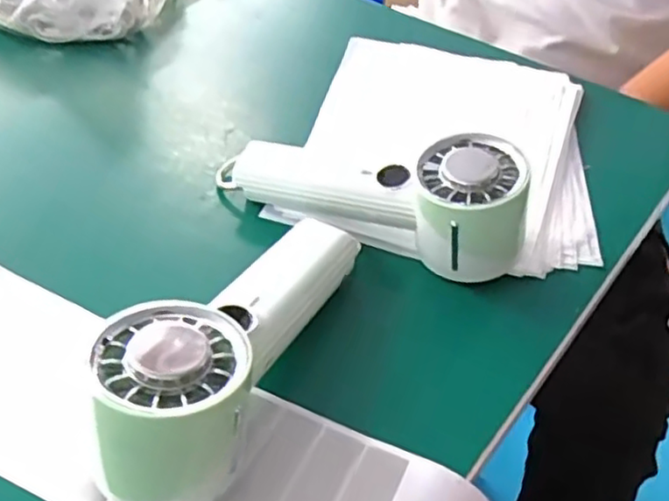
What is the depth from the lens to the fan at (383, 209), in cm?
39.7
